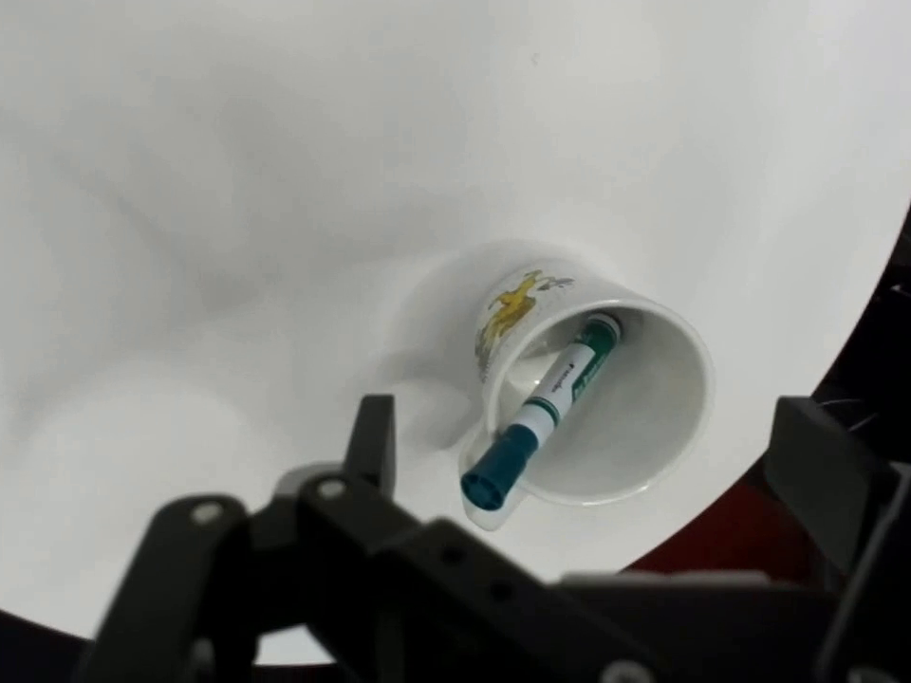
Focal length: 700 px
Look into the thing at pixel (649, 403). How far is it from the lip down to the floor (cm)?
About 8 cm
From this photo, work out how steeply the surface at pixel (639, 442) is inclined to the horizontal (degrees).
About 78 deg
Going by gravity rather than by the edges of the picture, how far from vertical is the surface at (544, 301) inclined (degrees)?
About 5 deg
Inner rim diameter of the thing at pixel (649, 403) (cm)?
About 9 cm
